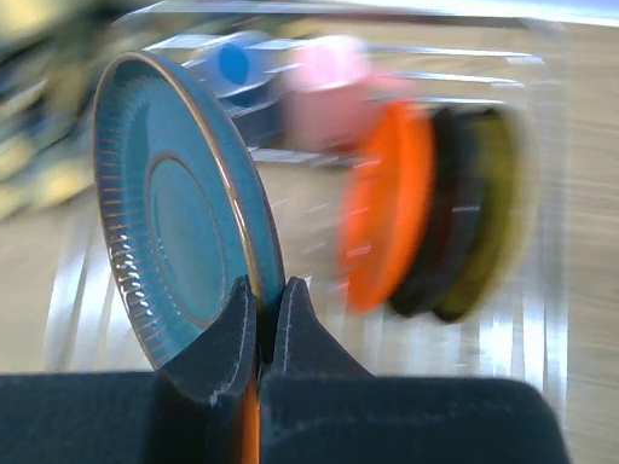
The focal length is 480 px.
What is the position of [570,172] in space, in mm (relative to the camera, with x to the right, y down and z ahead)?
(227, -52, 418)

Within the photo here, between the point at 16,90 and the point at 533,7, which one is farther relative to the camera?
the point at 533,7

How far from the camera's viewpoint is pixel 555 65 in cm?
44.2

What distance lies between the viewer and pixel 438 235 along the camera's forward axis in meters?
0.284

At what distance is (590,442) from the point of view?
36.7cm

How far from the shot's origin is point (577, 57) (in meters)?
0.443

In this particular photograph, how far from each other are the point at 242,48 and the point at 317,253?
17.6cm

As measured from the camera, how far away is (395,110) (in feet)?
1.036

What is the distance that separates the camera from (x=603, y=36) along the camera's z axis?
0.446m

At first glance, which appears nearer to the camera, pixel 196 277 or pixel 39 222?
pixel 196 277

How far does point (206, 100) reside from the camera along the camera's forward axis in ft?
0.445

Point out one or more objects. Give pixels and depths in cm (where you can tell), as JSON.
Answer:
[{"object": "orange plate", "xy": [387, 220]}, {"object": "black plate", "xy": [447, 226], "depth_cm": 28.3}, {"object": "teal plate", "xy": [187, 238], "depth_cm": 19.7}]

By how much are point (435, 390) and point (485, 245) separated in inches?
10.52

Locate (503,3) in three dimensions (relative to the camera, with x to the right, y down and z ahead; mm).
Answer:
(185, -219, 454)

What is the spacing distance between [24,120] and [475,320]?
0.426 m

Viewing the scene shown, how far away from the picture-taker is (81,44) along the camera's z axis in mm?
410

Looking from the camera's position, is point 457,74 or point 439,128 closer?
point 439,128
